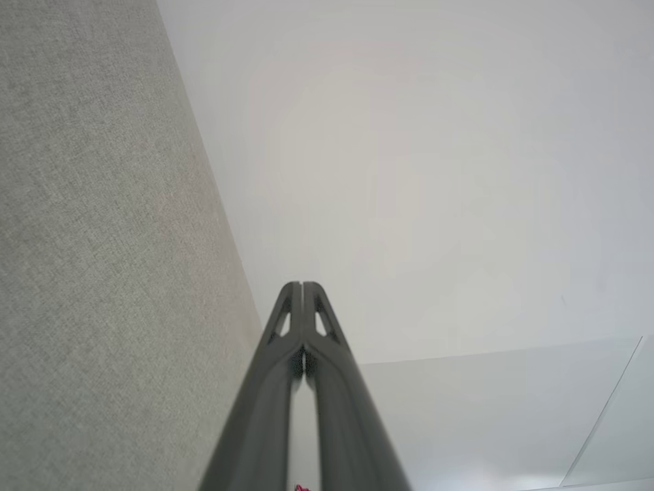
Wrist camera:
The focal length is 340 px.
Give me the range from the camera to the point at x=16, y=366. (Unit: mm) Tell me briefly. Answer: The point at x=16, y=366 sits about 127 mm away.
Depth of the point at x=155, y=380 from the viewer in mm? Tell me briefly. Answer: Somewhere near 212 mm.
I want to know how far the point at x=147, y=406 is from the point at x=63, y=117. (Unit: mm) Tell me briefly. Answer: 175 mm
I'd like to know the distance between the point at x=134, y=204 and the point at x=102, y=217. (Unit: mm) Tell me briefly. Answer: Close to 33 mm.
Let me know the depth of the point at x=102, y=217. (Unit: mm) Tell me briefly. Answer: It's about 184 mm away.
